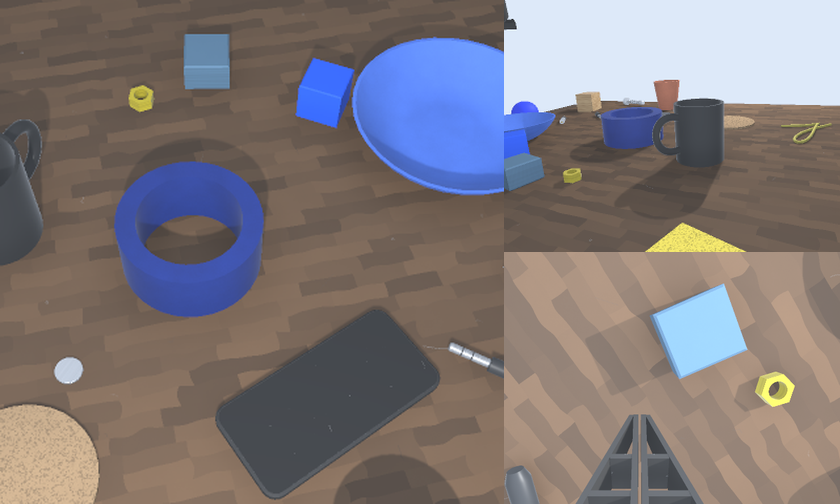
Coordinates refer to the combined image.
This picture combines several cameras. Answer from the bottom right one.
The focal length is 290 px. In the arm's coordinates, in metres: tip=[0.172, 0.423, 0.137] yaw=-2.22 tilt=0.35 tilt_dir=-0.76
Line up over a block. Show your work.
Block: pixel (699, 332)
Going straight down, the gripper lands at: (634, 384)
Offset right in the picture ~ 0.035 m
Offset up in the picture ~ 0.035 m
Picture right, in the arm's axes = (cos(yaw), sin(yaw)) = (cos(-2.22), sin(-2.22)) = (-0.605, -0.797)
Picture up, in the arm's axes = (-sin(yaw), cos(yaw)) = (0.797, -0.605)
Move = offset right * picture right + offset up * picture up = 0.035 * (-0.605, -0.797) + 0.035 * (0.797, -0.605) = (0.007, -0.049) m
Goal = tip + move = (0.172, 0.423) + (0.007, -0.049) = (0.179, 0.374) m
Length of the move = sqrt(0.007**2 + (-0.049)**2) = 0.049 m
Lined up already (within 0.02 m)? 0.049 >= 0.02, so no
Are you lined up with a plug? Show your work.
Plug: pixel (520, 487)
Going straight down, the gripper lands at: (634, 384)
Offset right in the picture ~ -0.074 m
Offset up in the picture ~ -0.063 m
Picture right, in the arm's axes = (cos(yaw), sin(yaw)) = (cos(-2.22), sin(-2.22)) = (-0.605, -0.797)
Picture up, in the arm's axes = (-sin(yaw), cos(yaw)) = (0.797, -0.605)
Move = offset right * picture right + offset up * picture up = -0.074 * (-0.605, -0.797) + (-0.063) * (0.797, -0.605) = (-0.005, 0.097) m
Goal = tip + move = (0.172, 0.423) + (-0.005, 0.097) = (0.167, 0.520) m
Length of the move = sqrt((-0.005)**2 + 0.097**2) = 0.097 m
Lined up (within 0.02 m)? 0.097 >= 0.02, so no
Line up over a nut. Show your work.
Nut: pixel (781, 393)
Going straight down, the gripper lands at: (634, 384)
Offset right in the picture ~ 0.097 m
Offset up in the picture ~ -0.005 m
Picture right, in the arm's axes = (cos(yaw), sin(yaw)) = (cos(-2.22), sin(-2.22)) = (-0.605, -0.797)
Picture up, in the arm's axes = (-sin(yaw), cos(yaw)) = (0.797, -0.605)
Move = offset right * picture right + offset up * picture up = 0.097 * (-0.605, -0.797) + (-0.005) * (0.797, -0.605) = (-0.063, -0.074) m
Goal = tip + move = (0.172, 0.423) + (-0.063, -0.074) = (0.109, 0.349) m
Length of the move = sqrt((-0.063)**2 + (-0.074)**2) = 0.097 m
Lined up already (within 0.02 m)? 0.097 >= 0.02, so no
